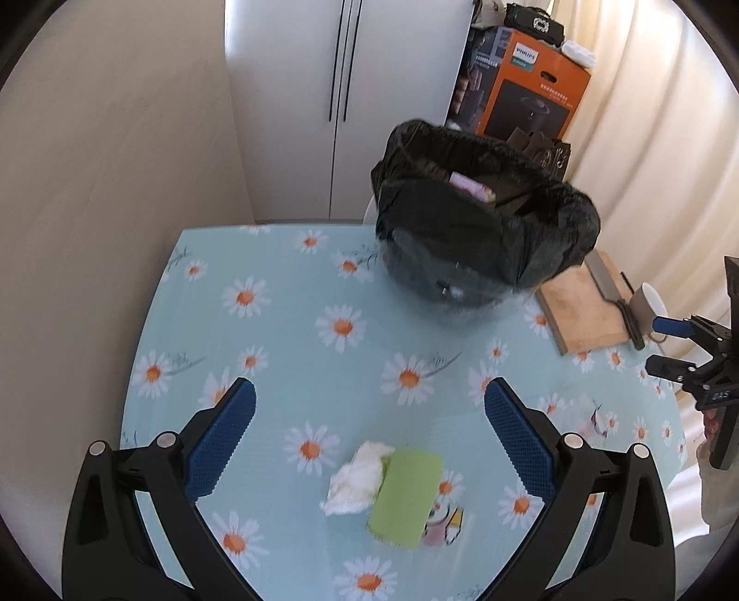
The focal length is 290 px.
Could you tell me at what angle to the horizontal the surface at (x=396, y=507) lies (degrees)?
47°
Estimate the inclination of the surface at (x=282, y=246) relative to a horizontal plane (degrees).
0°
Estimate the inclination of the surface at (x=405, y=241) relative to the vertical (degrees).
13°
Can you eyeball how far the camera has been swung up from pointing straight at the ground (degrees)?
38°
